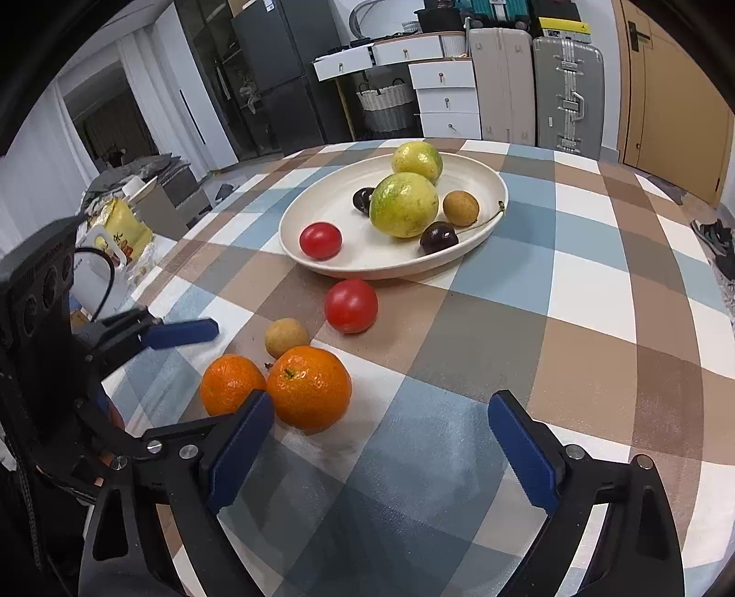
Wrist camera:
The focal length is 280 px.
[request] How far is the green-yellow fruit at x=404, y=204 from where the picture was taken (centimeters)? Roughly is fine.
[reply] approximately 18 centimeters
[request] how far between the red tomato at x=319, y=240 and the green-yellow fruit at x=404, y=204
(in centimeters) Roughly is fine.
[reply] approximately 7 centimeters
[request] what depth is the red tomato at x=319, y=240 at
(in centimeters) Roughly is fine.
[reply] approximately 20 centimeters
[request] Please verify whether the lens is less than 40 centimeters from the small brown fruit at x=460, y=208.
[reply] yes
[request] camera to the spot at x=389, y=476 distance pls
(in centimeters) Roughly is fine.
[reply] approximately 11 centimeters
[request] Which is the far one, the spot at x=596, y=306 or the cream plate at x=322, y=201?
[reply] the cream plate at x=322, y=201
[request] Which lies at a shorter distance from the camera: the brown longan at x=285, y=337 or the spot at x=592, y=210?
[reply] the brown longan at x=285, y=337
